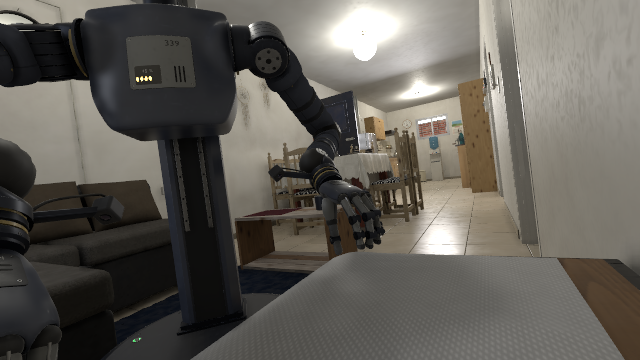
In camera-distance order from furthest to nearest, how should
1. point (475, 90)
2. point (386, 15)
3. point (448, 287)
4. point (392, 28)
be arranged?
point (475, 90), point (392, 28), point (386, 15), point (448, 287)

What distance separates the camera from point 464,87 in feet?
15.78

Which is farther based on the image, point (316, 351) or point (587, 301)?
point (587, 301)

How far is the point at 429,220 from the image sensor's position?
10.062 feet

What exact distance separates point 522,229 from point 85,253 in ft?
8.58

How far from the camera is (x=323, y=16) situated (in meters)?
3.39

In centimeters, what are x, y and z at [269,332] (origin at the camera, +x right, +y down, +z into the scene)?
(-5.9, 17.8, 32.9)

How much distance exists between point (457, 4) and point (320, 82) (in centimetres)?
283.7

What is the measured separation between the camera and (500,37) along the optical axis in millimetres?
1882

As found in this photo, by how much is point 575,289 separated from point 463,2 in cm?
418.3

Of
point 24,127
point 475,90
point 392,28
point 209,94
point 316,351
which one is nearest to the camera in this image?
point 316,351

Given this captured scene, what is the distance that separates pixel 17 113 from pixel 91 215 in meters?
2.51

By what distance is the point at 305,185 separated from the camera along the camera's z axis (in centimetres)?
311.2

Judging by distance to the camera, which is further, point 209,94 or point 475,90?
point 475,90

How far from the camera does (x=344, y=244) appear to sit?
1906 millimetres

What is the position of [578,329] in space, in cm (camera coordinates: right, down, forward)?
(24.3, 14.0, 26.4)

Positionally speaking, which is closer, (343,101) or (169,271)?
(169,271)

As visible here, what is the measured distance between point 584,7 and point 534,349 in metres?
0.55

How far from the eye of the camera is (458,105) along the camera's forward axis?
28.784 feet

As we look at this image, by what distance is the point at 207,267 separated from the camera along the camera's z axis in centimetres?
77.7

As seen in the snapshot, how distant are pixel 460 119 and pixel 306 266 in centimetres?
854.1

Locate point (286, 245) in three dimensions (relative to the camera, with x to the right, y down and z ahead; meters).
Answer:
(-0.329, 0.644, 2.770)

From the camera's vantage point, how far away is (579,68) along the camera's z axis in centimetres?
52.1
